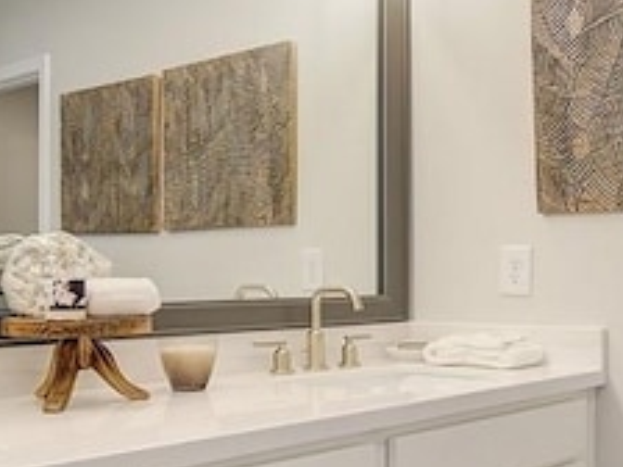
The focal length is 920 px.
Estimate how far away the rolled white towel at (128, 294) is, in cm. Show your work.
Edges: (85, 297), (161, 297)
True size ≈ 13.5 cm
Apparent size = 161 - 85 = 76 px
Distance = focal length × true size / apparent size = 920 × 13.5 / 76 = 163.4 cm
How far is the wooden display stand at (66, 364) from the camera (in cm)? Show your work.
Edges: (0, 327), (152, 327)
True size ≈ 26.6 cm
Apparent size = 152 - 0 = 152 px
Distance = focal length × true size / apparent size = 920 × 26.6 / 152 = 161.0 cm
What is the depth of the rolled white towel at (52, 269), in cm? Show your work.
Edges: (1, 272), (111, 272)
True size ≈ 19.0 cm
Apparent size = 111 - 1 = 110 px
Distance = focal length × true size / apparent size = 920 × 19.0 / 110 = 158.9 cm
